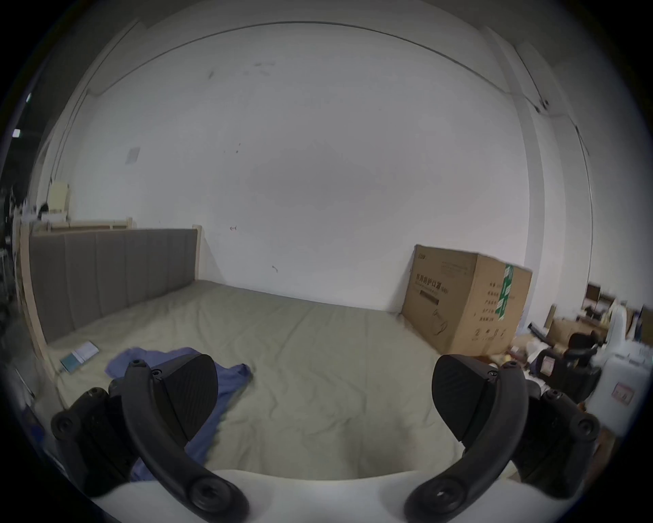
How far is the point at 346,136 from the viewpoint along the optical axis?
114.9 cm

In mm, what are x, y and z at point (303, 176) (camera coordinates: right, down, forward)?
(-153, -559, 1183)

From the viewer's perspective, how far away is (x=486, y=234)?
1.255 metres

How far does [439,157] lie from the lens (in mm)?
1169

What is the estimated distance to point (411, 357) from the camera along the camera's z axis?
2.358 feet

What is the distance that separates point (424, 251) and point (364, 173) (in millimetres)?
650

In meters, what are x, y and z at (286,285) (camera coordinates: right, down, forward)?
(-0.268, 0.156, 1.271)

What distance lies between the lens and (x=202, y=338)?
0.571 m

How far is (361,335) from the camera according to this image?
2.864 ft

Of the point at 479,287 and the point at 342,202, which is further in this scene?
the point at 342,202

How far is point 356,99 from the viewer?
1104mm

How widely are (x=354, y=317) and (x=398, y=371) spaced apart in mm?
499

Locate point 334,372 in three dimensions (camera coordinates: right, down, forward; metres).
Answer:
(0.024, 0.363, 0.570)

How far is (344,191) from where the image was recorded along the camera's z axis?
3.946ft

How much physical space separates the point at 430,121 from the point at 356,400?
1.814m

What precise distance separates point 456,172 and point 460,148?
23.5 cm

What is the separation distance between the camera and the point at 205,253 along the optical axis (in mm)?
1226

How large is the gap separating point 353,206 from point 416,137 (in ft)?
2.490

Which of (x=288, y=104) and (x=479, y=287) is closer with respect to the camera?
(x=479, y=287)

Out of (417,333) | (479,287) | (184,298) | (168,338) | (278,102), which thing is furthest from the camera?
(278,102)

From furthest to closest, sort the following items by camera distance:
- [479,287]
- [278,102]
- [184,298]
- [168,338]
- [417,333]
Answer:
[278,102] > [417,333] > [184,298] > [479,287] > [168,338]

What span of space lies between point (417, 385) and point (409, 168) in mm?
1301

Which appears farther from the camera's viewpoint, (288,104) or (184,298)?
(288,104)
